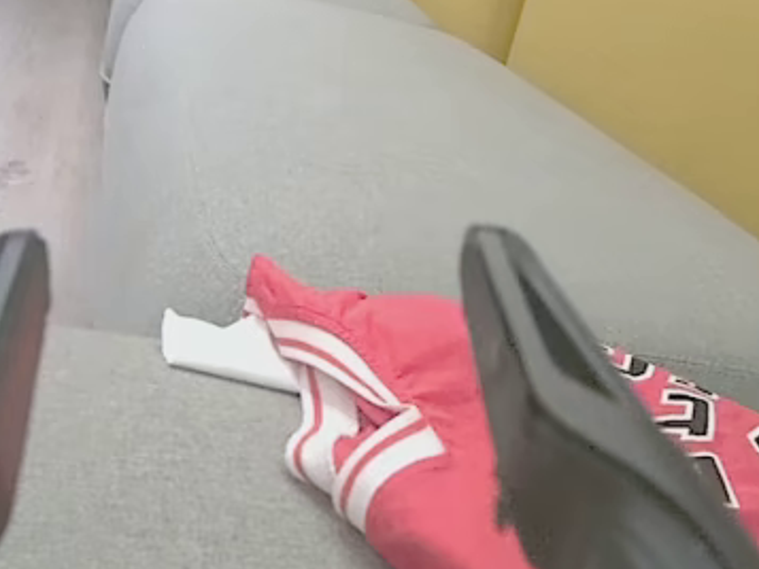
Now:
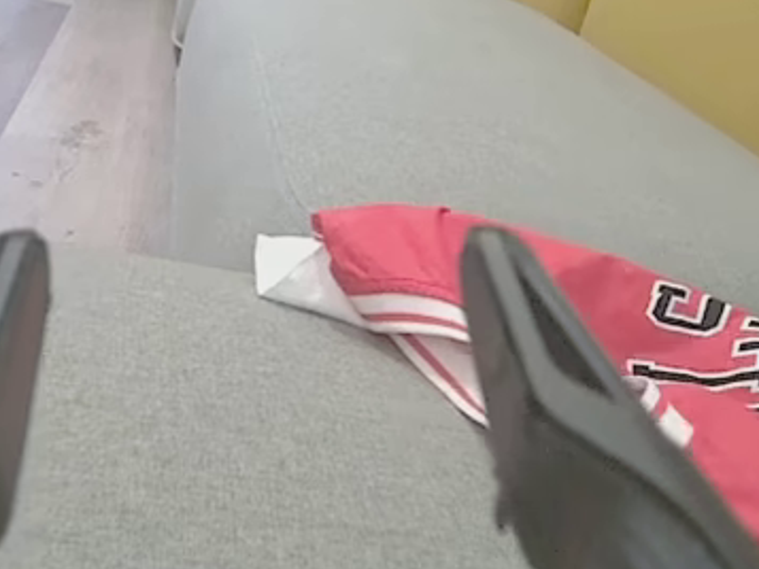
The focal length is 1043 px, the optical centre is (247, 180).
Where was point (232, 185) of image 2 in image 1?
[156, 235]
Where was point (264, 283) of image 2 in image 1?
[174, 356]
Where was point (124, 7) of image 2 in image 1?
[53, 41]
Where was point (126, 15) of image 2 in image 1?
[55, 50]
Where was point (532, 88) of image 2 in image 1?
[459, 124]
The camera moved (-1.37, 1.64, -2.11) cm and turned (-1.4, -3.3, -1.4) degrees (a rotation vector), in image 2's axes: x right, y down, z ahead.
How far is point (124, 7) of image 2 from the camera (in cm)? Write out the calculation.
Match in image 1: (53, 41)
Lens distortion: small
Corrected for the turn = (53, 41) rotated by (1.4, 3.3, 1.4) degrees = (118, 12)
Disparity in x = 118 - 124 = -6 px, too small to triangulate
Depth: about 250.6 cm
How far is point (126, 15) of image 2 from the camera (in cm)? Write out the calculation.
Match in image 1: (55, 50)
Lens distortion: small
Corrected for the turn = (55, 50) rotated by (1.4, 3.3, 1.4) degrees = (119, 21)
Disparity in x = 119 - 126 = -7 px, too small to triangulate
Depth: about 242.5 cm
